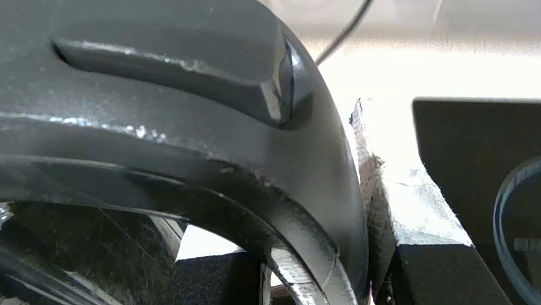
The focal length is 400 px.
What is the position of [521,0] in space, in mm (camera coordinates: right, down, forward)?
(283, -171, 441)

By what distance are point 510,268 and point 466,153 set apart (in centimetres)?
12.9

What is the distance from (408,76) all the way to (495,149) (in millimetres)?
138

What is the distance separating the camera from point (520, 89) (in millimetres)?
494

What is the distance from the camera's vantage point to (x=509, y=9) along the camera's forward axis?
453mm

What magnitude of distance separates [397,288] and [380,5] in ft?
1.45

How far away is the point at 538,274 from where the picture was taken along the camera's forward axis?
37.8 centimetres

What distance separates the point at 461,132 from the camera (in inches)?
18.33

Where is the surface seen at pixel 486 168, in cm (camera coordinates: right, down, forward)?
(23.8, 1.8, 43.9)

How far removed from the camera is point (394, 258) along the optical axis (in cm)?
8.2

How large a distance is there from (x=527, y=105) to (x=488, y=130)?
67 millimetres

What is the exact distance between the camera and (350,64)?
1.712ft

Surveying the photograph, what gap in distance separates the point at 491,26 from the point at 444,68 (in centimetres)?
7.1

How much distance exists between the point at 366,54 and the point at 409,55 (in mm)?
55

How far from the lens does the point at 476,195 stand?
16.68 inches

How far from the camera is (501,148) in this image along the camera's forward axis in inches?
17.80

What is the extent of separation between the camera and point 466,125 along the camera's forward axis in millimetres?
471

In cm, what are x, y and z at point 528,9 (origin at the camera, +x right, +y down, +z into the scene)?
(29.8, -16.4, 45.1)
